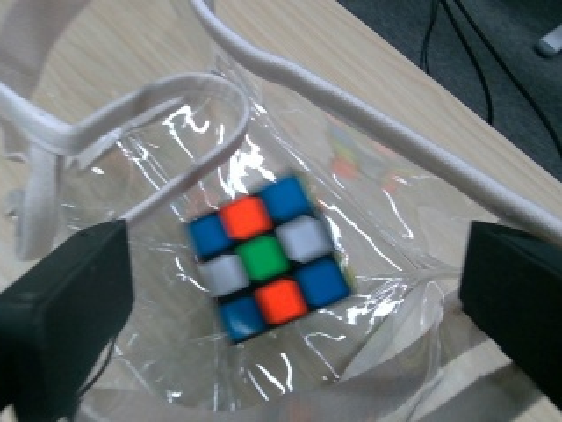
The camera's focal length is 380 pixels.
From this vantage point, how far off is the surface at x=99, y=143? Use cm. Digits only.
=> 28.4
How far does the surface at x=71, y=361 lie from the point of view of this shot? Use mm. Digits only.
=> 64
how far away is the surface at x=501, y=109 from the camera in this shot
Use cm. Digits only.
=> 130.6
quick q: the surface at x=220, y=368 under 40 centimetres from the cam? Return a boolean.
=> true
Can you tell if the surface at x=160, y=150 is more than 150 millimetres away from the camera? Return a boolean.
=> true
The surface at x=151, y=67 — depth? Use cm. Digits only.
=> 32.6
